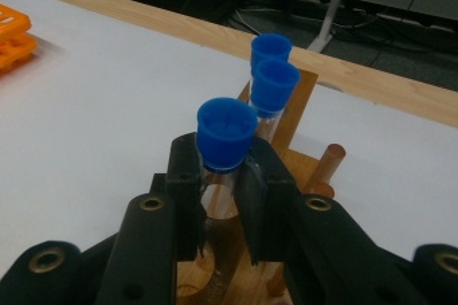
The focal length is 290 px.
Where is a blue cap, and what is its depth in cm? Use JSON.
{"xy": [277, 77], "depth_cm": 10.8}
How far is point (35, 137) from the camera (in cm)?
25.9
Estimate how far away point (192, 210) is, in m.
0.071
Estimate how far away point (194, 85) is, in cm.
30.7
